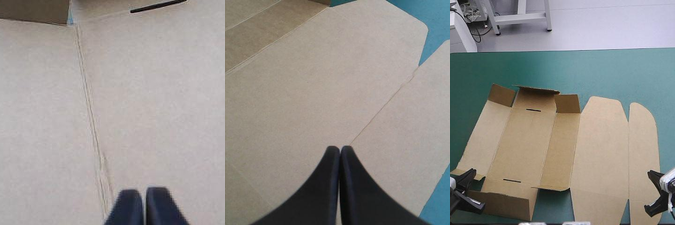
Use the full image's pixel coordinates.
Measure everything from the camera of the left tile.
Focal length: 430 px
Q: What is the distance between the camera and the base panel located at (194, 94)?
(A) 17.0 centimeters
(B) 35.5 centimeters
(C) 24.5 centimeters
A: (B)
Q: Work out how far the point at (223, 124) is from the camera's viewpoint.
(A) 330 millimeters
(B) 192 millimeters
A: (A)
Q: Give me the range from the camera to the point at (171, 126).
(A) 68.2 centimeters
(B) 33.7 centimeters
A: (B)
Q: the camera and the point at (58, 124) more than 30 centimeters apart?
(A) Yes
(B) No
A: (A)
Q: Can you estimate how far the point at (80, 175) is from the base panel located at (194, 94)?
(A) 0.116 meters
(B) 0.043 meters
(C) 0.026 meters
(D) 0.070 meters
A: (A)
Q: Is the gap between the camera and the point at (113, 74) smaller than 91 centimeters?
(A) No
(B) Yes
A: (B)
